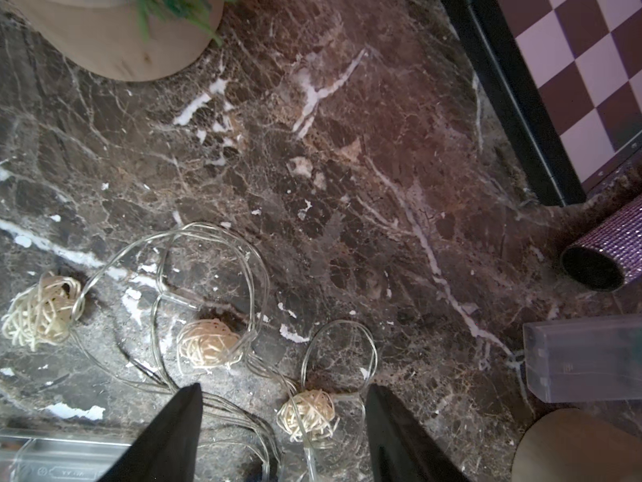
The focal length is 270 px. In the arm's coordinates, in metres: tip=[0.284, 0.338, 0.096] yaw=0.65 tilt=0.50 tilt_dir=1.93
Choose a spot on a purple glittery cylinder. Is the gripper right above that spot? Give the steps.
Purple glittery cylinder: pixel (592, 258)
Spot straight below the gripper: (264, 333)
Offset right in the image ≈ 0.228 m
Offset up in the image ≈ 0.047 m
Image right, in the arm's axes = (cos(yaw), sin(yaw)) = (cos(0.65), sin(0.65)) = (0.796, 0.605)
Image up, in the arm's axes = (-sin(yaw), cos(yaw)) = (-0.605, 0.796)
Move = offset right * image right + offset up * image up = 0.228 * (0.796, 0.605) + 0.047 * (-0.605, 0.796) = (0.153, 0.175) m
Goal = tip + move = (0.284, 0.338) + (0.153, 0.175) = (0.437, 0.513) m
Distance to move = sqrt(0.153^2 + 0.175^2) = 0.232 m
Lined up (within 0.02 m)? 0.232 >= 0.02, so no
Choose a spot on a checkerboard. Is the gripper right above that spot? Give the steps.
Checkerboard: pixel (594, 47)
Spot straight below the gripper: (264, 333)
Offset right in the image ≈ 0.205 m
Offset up in the image ≈ 0.172 m
Image right, in the arm's axes = (cos(yaw), sin(yaw)) = (cos(0.65), sin(0.65)) = (0.796, 0.605)
Image up, in the arm's axes = (-sin(yaw), cos(yaw)) = (-0.605, 0.796)
Move = offset right * image right + offset up * image up = 0.205 * (0.796, 0.605) + 0.172 * (-0.605, 0.796) = (0.059, 0.261) m
Goal = tip + move = (0.284, 0.338) + (0.059, 0.261) = (0.343, 0.599) m
Distance to move = sqrt(0.059^2 + 0.261^2) = 0.268 m
Lined up (within 0.02 m)? 0.268 >= 0.02, so no
